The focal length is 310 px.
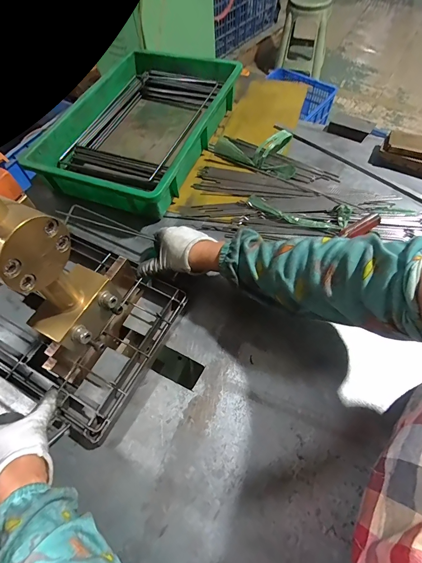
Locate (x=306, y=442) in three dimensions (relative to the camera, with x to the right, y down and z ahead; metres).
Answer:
(0.117, 0.198, 0.377)

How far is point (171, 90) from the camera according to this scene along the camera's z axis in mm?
752

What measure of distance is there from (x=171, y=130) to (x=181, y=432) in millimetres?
609

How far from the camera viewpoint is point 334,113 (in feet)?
6.475

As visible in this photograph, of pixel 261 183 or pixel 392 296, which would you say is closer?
pixel 392 296

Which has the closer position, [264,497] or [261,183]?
[264,497]

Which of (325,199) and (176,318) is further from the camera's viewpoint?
(325,199)

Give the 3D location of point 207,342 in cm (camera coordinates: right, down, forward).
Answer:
(-0.6, 8.9, 44.7)

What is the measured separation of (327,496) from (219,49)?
2.656 m

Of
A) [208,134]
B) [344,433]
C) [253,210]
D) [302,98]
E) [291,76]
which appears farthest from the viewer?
[291,76]

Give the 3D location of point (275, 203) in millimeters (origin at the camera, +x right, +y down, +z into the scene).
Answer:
(120, -145, 569)

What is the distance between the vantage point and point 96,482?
36.7 centimetres

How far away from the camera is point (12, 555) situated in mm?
246

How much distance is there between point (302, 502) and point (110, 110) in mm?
761

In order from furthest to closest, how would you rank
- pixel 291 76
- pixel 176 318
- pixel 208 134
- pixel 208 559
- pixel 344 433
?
pixel 291 76 > pixel 208 134 > pixel 176 318 > pixel 344 433 > pixel 208 559

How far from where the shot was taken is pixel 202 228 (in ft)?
1.804

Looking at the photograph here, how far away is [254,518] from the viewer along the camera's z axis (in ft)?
1.117

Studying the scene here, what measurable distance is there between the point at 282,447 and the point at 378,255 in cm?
25.3

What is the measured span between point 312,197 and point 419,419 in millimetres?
418

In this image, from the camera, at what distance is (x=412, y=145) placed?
0.560 m

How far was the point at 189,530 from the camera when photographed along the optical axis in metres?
0.337

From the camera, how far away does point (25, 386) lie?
41.7cm

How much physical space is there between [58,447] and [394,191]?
0.670m
